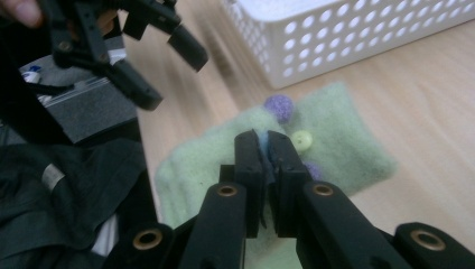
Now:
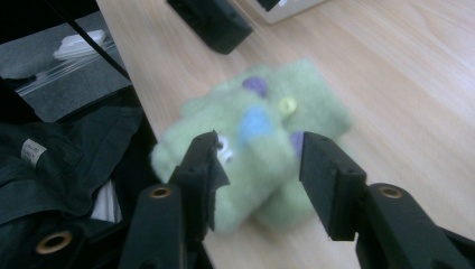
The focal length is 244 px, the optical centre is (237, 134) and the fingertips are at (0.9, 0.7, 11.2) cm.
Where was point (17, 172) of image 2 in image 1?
[33, 201]
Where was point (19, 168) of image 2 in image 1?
[36, 197]
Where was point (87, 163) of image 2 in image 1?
[97, 194]
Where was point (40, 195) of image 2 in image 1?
[49, 229]
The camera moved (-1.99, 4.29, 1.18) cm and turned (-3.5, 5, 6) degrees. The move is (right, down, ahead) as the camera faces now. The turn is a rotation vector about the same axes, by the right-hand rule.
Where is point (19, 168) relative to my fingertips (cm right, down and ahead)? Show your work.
Match in image 1: (36, 197)
Lens distortion: small
With the camera's turn undone = (36, 197) rotated by (3.5, -5, -6) degrees = (9, 209)
Disparity in y = 209 - 168 = 41 px
Pixels from centre = 209 - 134 = 75 px
Depth = (focal length × move down - pixels from centre × move ahead) / disparity = (244 × 4.29 - 75 × 1.18) / 41 = (1046.76 - 88.5) / 41 = 958.26 / 41 = 23.4 cm
Right of the camera = (x - centre x) × depth / focal length = (19 - 237) × 23.4 / 244 = -20.9 cm
Down from the camera = (y - centre y) × depth / focal length = (168 - 134) × 23.4 / 244 = 3.3 cm
From the fingertips = (right, down, depth) - fingertips = (-20.9, 3.3, 23.4) - (0.9, 0.7, 11.2) = (-21.8, 2.6, 12.2) cm
Would closing now pinch that exact spot? no
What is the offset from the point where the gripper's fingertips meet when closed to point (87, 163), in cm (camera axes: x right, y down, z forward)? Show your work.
Match in image 1: (97, 194)
Lens distortion: small
With the camera's turn undone = (97, 194) rotated by (3.5, -5, -6) degrees = (76, 197)
Disparity in y = 197 - 163 = 34 px
Pixels from centre = 197 - 134 = 63 px
Depth = (focal length × move down - pixels from centre × move ahead) / disparity = (244 × 4.29 - 63 × 1.18) / 34 = (1046.76 - 74.34) / 34 = 972.42 / 34 = 28.6 cm
Right of the camera = (x - centre x) × depth / focal length = (87 - 237) × 28.6 / 244 = -17.6 cm
Down from the camera = (y - centre y) × depth / focal length = (163 - 134) × 28.6 / 244 = 3.4 cm
From the fingertips = (right, down, depth) - fingertips = (-17.6, 3.4, 28.6) - (0.9, 0.7, 11.2) = (-18.5, 2.7, 17.4) cm
Would closing now pinch that exact spot? no
